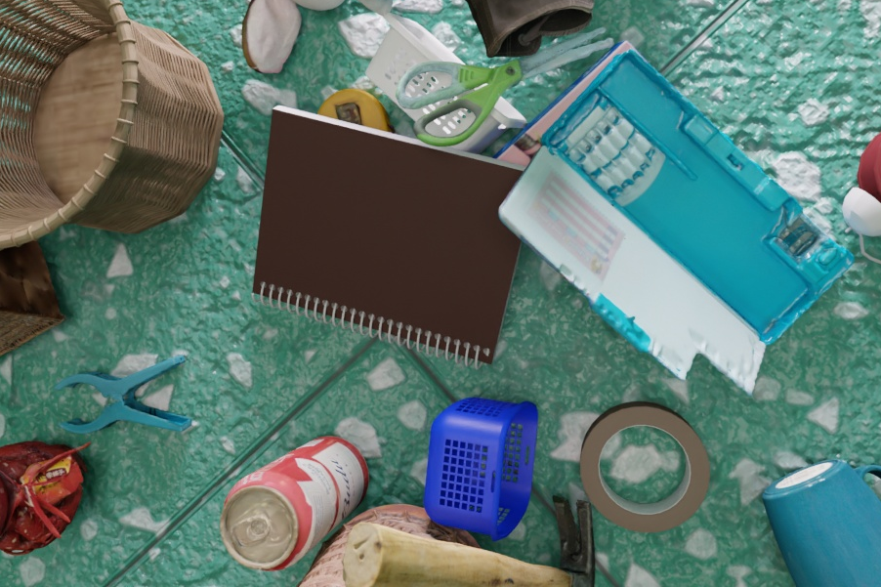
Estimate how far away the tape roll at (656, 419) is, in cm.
68.2
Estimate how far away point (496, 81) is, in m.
0.639
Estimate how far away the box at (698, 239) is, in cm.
64.2
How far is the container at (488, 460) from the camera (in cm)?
67.0
